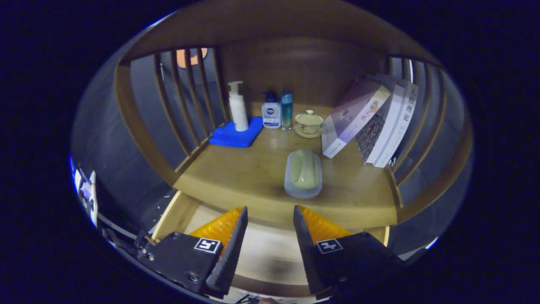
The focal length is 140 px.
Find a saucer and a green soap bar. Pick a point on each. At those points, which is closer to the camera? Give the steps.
Saucer: pixel (301, 134), depth ≈ 38.6 cm
Green soap bar: pixel (303, 174), depth ≈ 22.8 cm
Compare the depths: 22.8 < 38.6
Closer: green soap bar
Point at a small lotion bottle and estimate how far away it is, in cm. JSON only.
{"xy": [271, 112], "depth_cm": 40.0}
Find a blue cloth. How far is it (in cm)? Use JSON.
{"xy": [236, 134], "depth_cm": 38.7}
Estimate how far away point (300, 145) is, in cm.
37.0
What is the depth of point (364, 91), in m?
0.22
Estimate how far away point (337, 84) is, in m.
0.31
